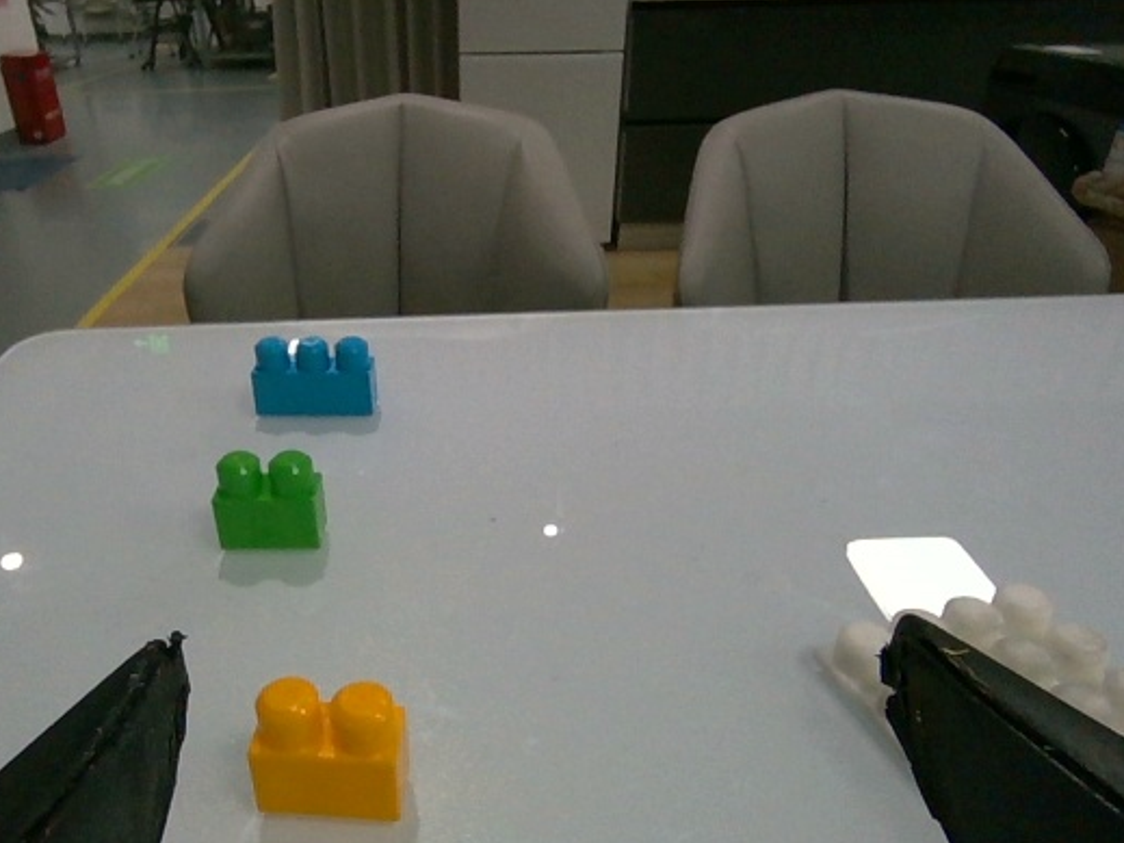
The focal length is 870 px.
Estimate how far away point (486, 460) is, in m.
0.641
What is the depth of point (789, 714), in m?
0.418
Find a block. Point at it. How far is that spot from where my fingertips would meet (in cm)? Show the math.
Where the fingertips would meet: at (510, 626), depth ~ 10.2 cm
Block: at (321, 757), depth ~ 35.6 cm
Forward = object depth - fingertip depth = 35.6 - 10.2 = 25.4 cm
Right of the fingertips ~ -5.6 cm
Down from the fingertips ~ 10.8 cm
Straight-line distance = sqrt(forward**2 + right**2 + down**2) = sqrt(25.4**2 + (-5.6)**2 + 10.8**2) = 28.2 cm
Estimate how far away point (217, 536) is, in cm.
53.9
